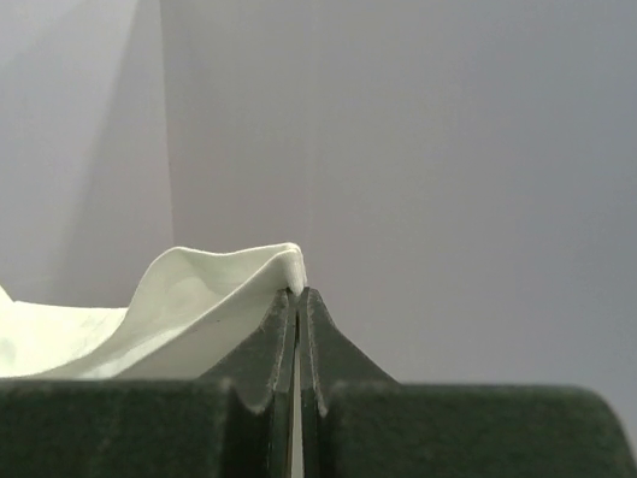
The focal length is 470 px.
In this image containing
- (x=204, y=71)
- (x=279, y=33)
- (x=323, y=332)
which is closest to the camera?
(x=323, y=332)

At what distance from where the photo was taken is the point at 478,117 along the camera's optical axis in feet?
2.259

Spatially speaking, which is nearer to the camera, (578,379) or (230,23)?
(578,379)

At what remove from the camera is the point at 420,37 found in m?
0.708

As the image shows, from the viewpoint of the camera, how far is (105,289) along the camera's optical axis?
1014 mm

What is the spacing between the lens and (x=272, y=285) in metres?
0.150

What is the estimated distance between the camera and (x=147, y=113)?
1001mm

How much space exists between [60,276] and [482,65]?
851mm

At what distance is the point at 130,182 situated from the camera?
1.008 metres

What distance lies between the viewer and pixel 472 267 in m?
0.748

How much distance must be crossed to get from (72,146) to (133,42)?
0.243 m

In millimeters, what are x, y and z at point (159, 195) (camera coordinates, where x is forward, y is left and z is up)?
(1077, 366, 100)

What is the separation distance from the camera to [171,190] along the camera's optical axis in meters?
1.104

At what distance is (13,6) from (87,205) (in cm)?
36.6

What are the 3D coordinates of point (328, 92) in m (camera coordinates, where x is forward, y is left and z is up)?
(0.818, -0.016, 0.254)

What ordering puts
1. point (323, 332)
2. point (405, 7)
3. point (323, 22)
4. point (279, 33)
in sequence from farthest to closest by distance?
point (279, 33)
point (323, 22)
point (405, 7)
point (323, 332)

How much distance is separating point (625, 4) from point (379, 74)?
0.329 metres

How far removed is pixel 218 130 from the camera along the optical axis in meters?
0.980

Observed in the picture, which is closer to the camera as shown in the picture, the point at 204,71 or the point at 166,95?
the point at 204,71

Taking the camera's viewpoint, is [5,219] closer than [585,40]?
No

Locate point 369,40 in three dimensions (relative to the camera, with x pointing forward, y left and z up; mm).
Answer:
(755, -80, 317)

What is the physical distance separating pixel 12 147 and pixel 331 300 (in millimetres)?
634

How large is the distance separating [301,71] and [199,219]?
0.428 metres
